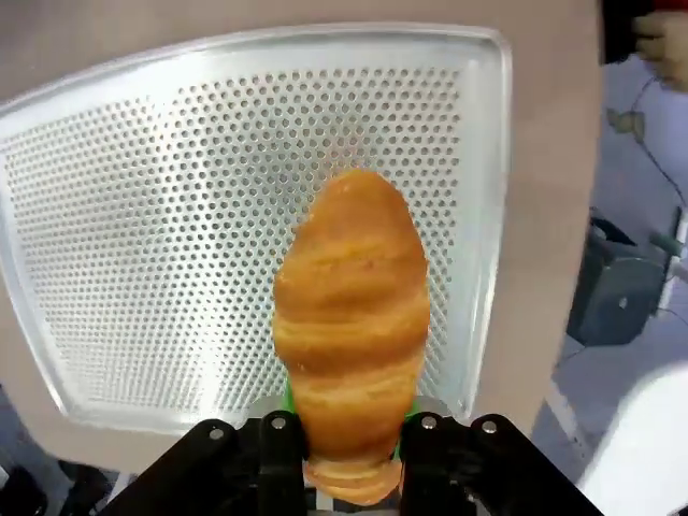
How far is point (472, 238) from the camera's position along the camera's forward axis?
259 mm

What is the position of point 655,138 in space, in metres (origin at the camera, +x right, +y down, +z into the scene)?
(1.174, -0.484, 1.080)

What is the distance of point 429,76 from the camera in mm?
214

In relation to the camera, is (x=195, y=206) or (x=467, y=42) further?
(x=195, y=206)

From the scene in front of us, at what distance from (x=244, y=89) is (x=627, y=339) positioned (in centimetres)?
113.9

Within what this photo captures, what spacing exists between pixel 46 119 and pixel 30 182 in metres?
0.053

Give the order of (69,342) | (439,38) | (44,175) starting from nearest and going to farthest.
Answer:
(439,38) < (44,175) < (69,342)

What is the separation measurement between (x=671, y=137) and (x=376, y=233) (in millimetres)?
1675

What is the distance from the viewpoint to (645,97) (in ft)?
3.346

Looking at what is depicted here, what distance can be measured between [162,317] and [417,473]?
0.252 m

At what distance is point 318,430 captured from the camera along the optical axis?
10.5 cm

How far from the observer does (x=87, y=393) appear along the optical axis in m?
0.309

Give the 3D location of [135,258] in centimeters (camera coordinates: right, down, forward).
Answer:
(-15.5, -0.5, 26.0)

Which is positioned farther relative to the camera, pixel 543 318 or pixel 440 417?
pixel 543 318

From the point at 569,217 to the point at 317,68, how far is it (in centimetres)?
20.6

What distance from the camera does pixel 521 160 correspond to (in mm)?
238

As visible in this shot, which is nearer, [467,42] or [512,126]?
[467,42]

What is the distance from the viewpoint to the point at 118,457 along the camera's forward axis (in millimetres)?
353

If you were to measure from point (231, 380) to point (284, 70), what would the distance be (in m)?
0.236

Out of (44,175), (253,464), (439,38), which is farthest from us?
(44,175)

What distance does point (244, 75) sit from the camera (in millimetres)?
210

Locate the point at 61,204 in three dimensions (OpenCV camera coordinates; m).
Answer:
(-0.214, -0.046, 0.236)

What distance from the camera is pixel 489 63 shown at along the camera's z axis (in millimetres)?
208
